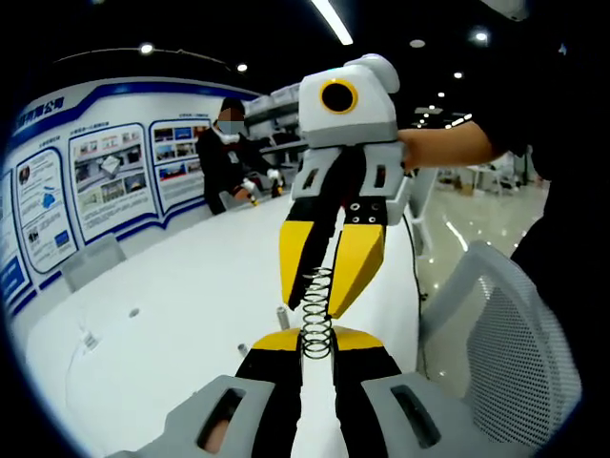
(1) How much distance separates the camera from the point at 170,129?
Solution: 172.0 centimetres
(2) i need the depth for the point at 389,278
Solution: 41.5 centimetres
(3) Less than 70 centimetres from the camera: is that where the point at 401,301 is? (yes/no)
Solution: yes
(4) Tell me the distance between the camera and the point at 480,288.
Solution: 19.3 centimetres
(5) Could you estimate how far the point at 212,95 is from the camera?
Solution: 215.0 centimetres
